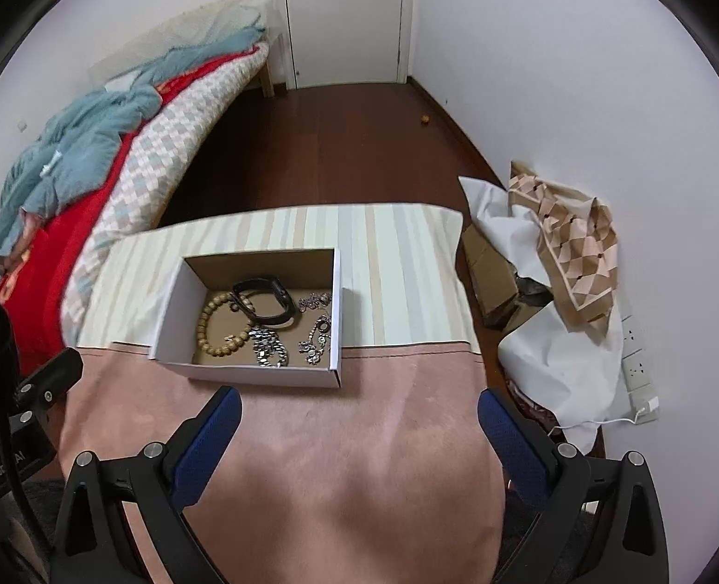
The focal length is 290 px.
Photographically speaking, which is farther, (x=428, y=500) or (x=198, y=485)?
(x=428, y=500)

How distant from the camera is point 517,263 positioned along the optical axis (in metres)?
0.646

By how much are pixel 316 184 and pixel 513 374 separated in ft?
3.206

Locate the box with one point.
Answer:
(176, 307)

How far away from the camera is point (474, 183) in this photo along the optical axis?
0.817 m

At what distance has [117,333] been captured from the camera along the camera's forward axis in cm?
29.7

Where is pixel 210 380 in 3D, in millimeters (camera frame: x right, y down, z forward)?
(-163, 95, 271)

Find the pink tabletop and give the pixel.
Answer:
[361, 456]

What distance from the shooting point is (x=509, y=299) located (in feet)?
2.065

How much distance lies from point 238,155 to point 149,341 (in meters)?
1.284

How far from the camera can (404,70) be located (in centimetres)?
172.1

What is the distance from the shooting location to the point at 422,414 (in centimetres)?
25.8

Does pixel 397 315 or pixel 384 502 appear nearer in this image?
pixel 384 502

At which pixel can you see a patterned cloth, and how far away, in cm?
(570, 243), 56.1 cm

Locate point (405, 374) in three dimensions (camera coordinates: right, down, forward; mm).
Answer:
(47, 83, 279)

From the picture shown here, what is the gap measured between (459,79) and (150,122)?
137.8cm

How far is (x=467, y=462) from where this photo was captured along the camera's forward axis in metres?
0.230

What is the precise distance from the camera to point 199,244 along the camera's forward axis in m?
0.369

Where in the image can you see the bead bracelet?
(213, 331)

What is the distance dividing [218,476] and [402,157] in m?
1.321

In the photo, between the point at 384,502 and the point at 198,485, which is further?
the point at 384,502
